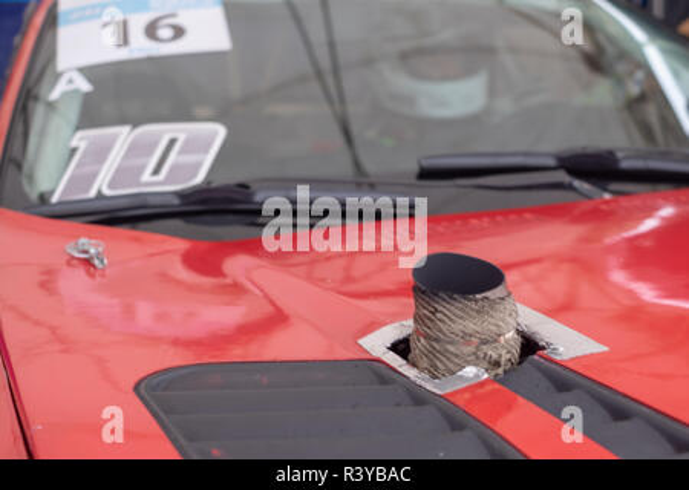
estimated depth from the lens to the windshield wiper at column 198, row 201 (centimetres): 147.3
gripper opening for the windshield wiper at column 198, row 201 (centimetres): 3.1
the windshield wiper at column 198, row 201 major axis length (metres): 0.479
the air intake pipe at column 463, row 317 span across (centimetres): 10.1
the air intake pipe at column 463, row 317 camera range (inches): 43.4
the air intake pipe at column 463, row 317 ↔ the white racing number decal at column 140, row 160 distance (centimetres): 59.9
